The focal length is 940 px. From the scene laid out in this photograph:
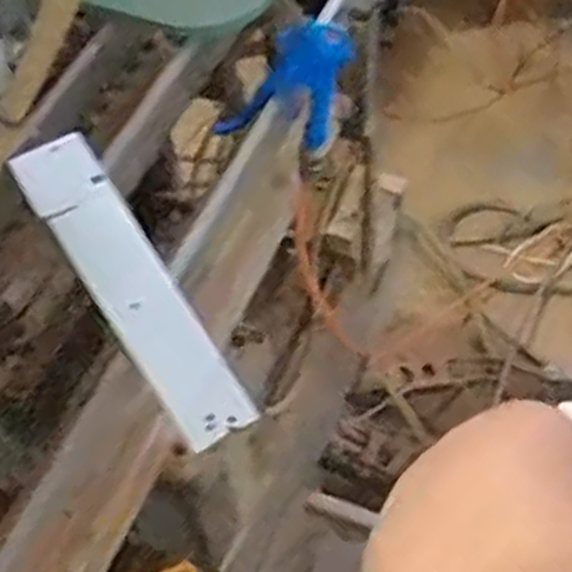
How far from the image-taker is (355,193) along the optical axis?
1.151 m

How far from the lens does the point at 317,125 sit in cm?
85.0

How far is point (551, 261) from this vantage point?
176.6 cm

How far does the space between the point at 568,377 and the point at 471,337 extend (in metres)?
0.195

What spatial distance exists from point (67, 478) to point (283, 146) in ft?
1.115

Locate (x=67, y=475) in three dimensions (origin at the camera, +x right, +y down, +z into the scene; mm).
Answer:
(-172, 149, 769)

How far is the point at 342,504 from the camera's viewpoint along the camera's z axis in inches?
51.18

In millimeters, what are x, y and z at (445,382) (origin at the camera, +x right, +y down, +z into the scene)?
(269, 163, 1581)

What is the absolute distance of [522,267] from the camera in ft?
5.824

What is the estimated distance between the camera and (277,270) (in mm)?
1167

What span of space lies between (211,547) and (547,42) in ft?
4.823

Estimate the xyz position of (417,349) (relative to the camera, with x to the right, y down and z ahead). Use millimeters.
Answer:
(238, 115, 1693)

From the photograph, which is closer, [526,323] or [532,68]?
[526,323]

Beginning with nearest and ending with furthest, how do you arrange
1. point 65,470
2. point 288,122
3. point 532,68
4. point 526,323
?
point 65,470, point 288,122, point 526,323, point 532,68

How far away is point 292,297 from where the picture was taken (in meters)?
1.184

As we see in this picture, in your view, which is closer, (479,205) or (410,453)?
(410,453)

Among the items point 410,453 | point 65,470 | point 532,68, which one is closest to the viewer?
point 65,470

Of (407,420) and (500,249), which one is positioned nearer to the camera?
(407,420)

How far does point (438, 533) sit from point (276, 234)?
63.6 cm

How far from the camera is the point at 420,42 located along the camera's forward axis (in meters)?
1.863

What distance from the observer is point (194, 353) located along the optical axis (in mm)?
616

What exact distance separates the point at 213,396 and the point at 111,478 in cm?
22.3
